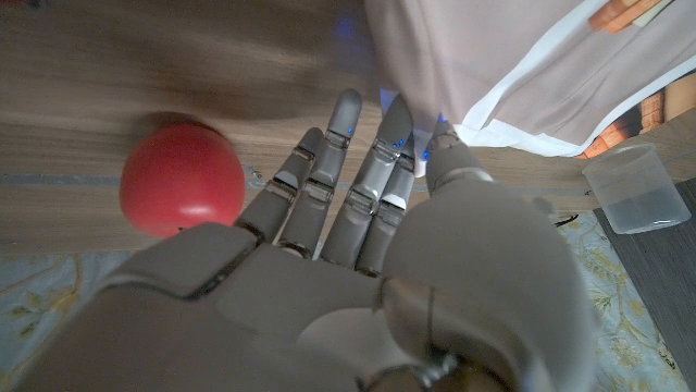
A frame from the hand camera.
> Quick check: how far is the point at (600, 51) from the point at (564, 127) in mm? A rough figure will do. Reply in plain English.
Around 66 millimetres.
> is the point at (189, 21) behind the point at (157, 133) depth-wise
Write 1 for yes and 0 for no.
0
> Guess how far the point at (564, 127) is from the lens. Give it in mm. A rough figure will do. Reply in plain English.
Looks like 197 millimetres.
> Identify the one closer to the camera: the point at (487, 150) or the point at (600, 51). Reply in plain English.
Looks like the point at (600, 51).
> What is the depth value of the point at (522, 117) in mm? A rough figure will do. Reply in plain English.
I'd estimate 173 millimetres.
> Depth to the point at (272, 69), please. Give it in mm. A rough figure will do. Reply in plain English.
Around 145 millimetres.
